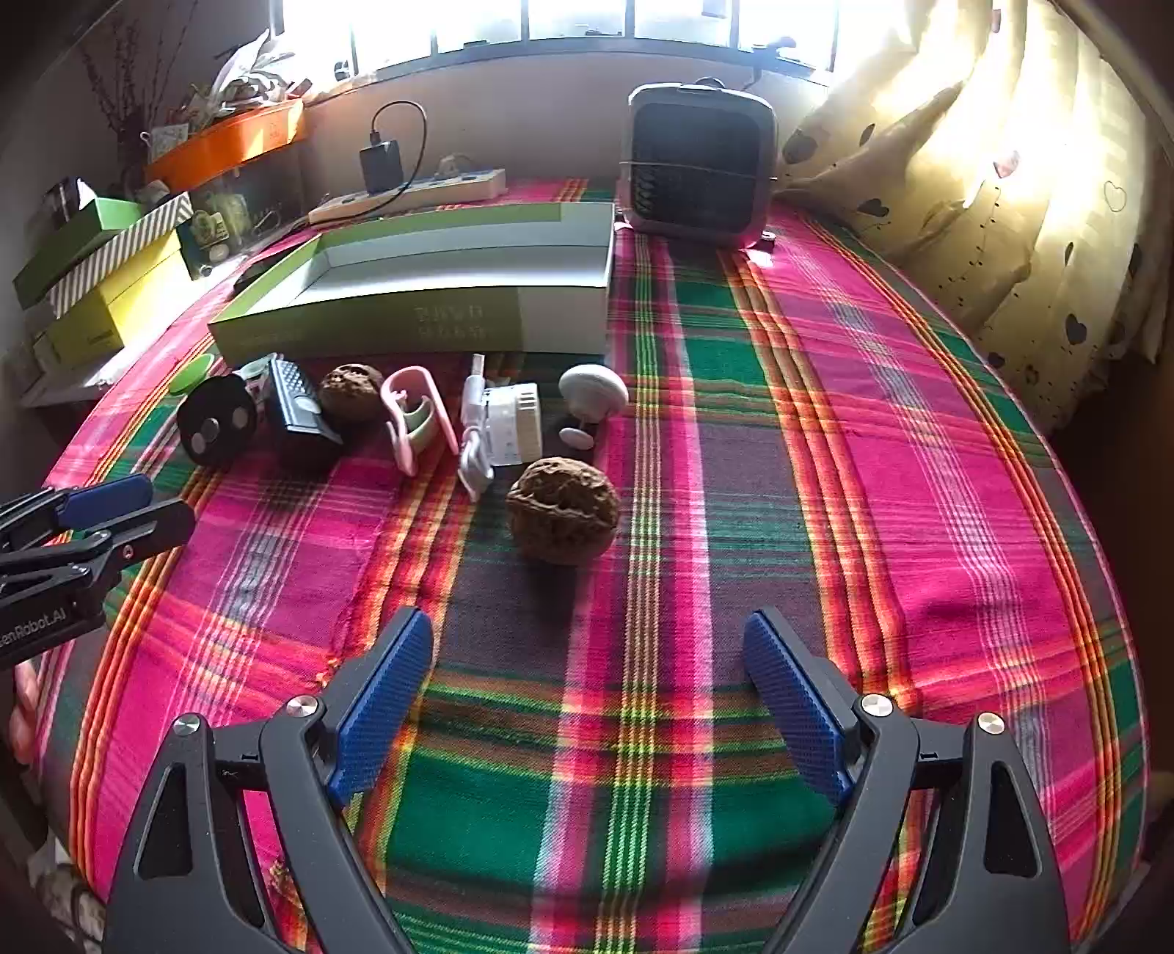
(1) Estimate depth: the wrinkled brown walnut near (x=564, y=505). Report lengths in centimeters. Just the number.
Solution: 11.9
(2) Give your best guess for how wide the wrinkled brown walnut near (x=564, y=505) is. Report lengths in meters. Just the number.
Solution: 0.031
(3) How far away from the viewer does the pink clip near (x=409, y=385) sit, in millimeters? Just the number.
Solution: 169
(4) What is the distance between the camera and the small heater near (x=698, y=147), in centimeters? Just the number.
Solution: 24.6
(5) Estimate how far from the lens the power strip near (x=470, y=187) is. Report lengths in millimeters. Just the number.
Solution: 411
